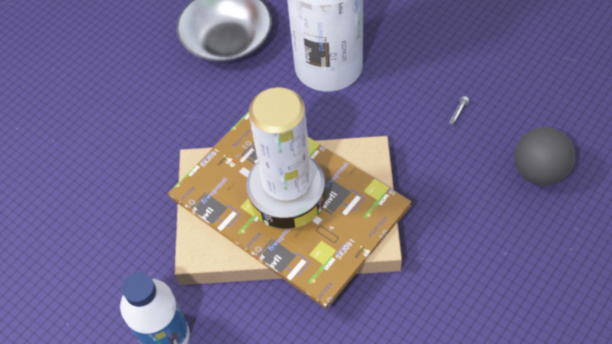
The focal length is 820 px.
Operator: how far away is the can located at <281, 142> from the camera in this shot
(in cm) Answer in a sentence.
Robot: The depth is 77.9 centimetres.
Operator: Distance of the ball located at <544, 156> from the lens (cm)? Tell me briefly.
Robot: Looks like 90.3 centimetres.
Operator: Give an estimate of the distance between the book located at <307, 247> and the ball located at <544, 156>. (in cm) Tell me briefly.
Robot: Approximately 27.8 centimetres.
